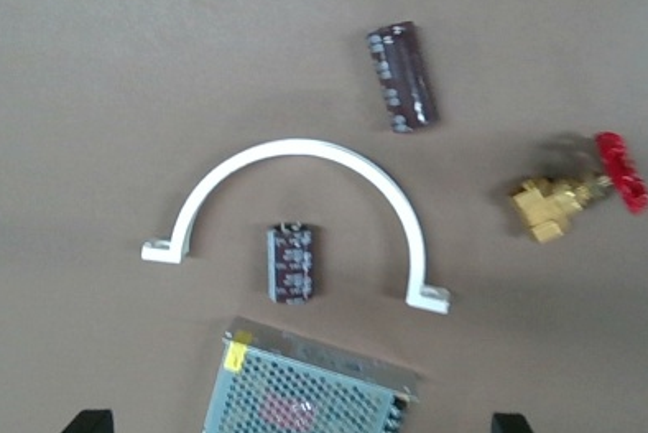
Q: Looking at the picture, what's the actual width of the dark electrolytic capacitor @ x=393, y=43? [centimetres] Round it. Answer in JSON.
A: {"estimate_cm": 3}
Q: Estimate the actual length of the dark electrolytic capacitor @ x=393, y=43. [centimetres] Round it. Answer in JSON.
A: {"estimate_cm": 6}
